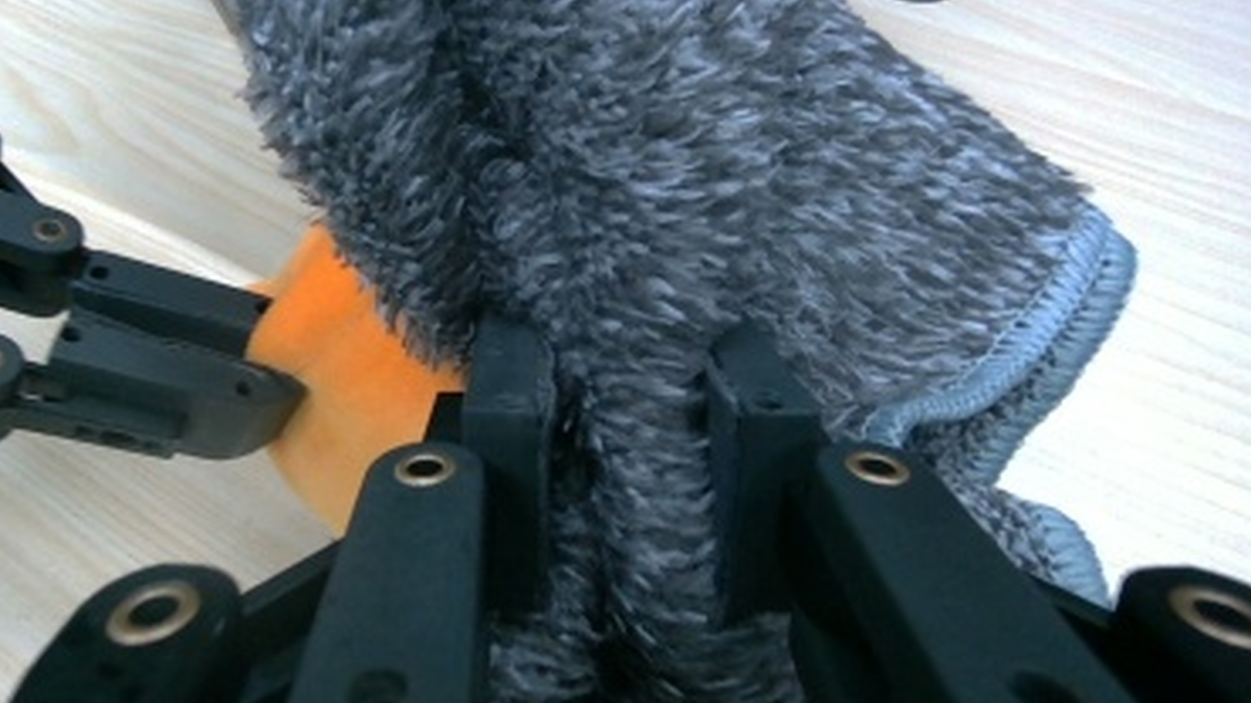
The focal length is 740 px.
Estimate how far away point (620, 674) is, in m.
0.09
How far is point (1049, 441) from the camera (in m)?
0.21
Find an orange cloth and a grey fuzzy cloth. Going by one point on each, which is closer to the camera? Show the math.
Orange cloth: at (322, 339), depth ≈ 10.5 cm
Grey fuzzy cloth: at (613, 143), depth ≈ 8.3 cm
Comparison: 8.3 < 10.5
Closer to the camera: grey fuzzy cloth
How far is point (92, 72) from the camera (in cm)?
31.2
